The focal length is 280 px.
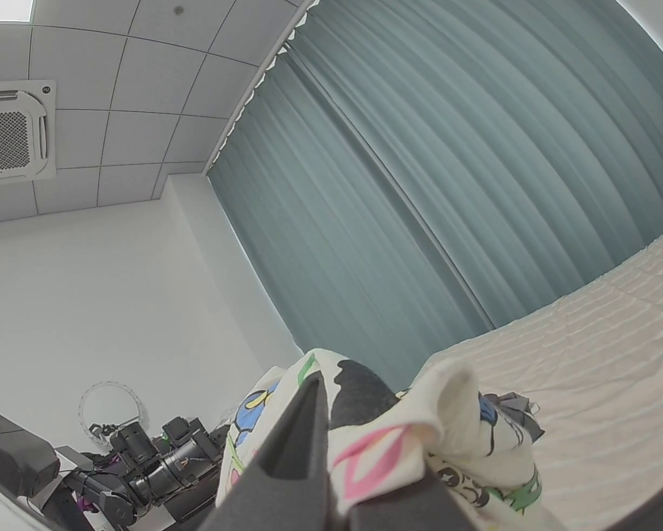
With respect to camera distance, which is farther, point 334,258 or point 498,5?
point 334,258

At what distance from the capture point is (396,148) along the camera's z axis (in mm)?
1585

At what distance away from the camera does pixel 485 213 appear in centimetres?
139.7

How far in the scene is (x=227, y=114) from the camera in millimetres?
2290

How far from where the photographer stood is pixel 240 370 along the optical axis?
246.4cm

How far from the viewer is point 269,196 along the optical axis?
7.711 feet

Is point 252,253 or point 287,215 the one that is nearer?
point 287,215

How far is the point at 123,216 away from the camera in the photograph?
7.910ft

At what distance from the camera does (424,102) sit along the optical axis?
55.19 inches

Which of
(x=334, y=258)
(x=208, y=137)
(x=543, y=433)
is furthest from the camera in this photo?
(x=208, y=137)

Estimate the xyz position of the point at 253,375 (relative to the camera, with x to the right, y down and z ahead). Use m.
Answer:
(-0.673, 0.968, 2.351)

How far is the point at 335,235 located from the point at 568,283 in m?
1.51

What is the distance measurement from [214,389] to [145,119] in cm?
232.9

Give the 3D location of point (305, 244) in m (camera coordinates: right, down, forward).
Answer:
(-0.210, -0.166, 2.233)

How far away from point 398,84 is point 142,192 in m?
2.68

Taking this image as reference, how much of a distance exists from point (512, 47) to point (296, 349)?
2.75 meters

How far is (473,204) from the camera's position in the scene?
142.0 centimetres

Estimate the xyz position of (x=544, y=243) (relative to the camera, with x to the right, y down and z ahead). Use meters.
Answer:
(1.118, -0.082, 1.257)

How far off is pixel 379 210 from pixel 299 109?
1.01 m

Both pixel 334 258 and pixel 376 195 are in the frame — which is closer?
pixel 376 195

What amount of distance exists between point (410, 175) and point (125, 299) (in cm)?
249.7

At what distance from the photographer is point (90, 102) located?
133.5cm

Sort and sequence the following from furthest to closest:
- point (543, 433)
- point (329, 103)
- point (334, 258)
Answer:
point (334, 258) → point (329, 103) → point (543, 433)
